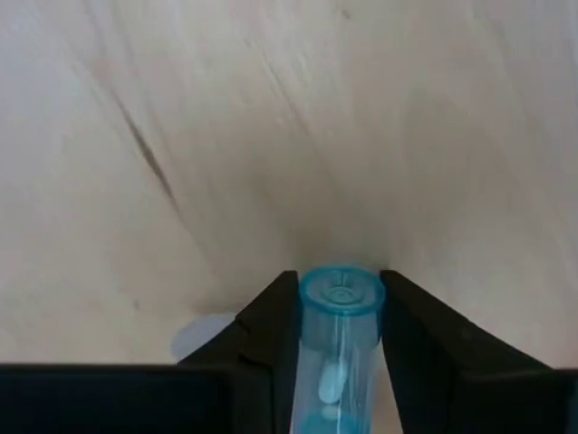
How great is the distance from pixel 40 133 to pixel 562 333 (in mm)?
182

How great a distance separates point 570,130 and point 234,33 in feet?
0.317

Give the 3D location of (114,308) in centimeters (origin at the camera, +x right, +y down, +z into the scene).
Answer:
(-6.3, 3.3, 14.2)

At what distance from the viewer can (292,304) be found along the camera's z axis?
8.5cm

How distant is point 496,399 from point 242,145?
0.299 feet

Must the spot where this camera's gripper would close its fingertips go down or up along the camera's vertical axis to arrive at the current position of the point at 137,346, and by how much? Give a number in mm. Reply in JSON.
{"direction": "down", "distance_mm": 29}

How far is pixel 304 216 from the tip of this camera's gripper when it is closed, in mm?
25

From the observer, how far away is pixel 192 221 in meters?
0.127

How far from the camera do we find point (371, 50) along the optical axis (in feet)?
0.343

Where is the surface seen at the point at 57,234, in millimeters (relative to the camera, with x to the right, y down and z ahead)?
(-79, 6, 134)

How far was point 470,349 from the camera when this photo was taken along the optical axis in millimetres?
63

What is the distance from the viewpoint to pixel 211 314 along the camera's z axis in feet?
0.454

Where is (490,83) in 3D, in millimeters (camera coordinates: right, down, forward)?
(55, -36, 104)

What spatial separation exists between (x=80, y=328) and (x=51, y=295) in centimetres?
1.6

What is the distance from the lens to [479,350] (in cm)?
6.3

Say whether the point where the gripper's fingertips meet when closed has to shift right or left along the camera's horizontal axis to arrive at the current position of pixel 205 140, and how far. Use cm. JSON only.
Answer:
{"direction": "left", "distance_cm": 3.7}

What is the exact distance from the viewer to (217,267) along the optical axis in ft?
0.432

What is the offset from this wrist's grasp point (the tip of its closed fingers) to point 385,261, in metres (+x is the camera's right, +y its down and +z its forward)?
(0.019, -0.006, 0.015)

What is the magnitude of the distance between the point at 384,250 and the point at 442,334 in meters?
0.056

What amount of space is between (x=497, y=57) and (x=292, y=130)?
0.058 meters

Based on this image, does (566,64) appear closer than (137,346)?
Yes

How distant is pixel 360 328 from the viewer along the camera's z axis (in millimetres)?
90

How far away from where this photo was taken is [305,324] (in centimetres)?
9.2
